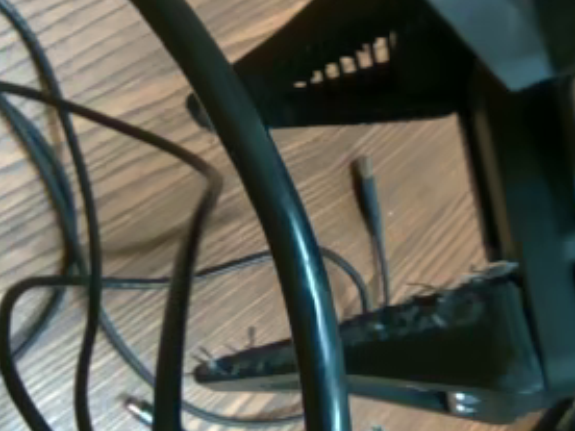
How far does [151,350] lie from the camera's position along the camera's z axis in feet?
1.127

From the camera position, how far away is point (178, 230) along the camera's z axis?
35.3 cm

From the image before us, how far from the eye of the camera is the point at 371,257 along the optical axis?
0.428m

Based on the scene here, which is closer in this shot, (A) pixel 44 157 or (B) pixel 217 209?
(A) pixel 44 157

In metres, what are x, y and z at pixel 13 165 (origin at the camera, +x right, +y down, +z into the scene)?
(-0.120, -0.022, 0.310)

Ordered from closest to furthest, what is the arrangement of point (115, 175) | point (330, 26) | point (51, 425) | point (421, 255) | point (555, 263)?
1. point (555, 263)
2. point (330, 26)
3. point (51, 425)
4. point (115, 175)
5. point (421, 255)

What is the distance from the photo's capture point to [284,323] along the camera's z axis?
0.388 meters

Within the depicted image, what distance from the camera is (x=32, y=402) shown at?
30.9 centimetres

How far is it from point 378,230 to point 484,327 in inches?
12.10

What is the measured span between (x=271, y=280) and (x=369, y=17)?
241mm

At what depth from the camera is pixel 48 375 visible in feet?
1.033

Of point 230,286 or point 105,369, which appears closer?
point 105,369

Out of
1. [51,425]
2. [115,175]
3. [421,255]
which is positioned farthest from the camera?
[421,255]

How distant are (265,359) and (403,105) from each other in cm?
8.8

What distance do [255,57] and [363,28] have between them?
0.030 m

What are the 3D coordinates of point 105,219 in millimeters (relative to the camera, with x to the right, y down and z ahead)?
(-87, 2, 333)

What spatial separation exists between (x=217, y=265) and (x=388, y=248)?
0.125 metres

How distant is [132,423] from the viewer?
1.103 ft

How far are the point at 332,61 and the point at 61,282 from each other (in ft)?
0.644

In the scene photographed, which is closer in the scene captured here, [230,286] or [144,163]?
[144,163]

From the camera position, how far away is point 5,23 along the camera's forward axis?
0.311 meters

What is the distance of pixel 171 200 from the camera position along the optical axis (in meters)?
0.352

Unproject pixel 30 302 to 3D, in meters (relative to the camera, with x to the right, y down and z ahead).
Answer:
(-0.115, 0.040, 0.312)
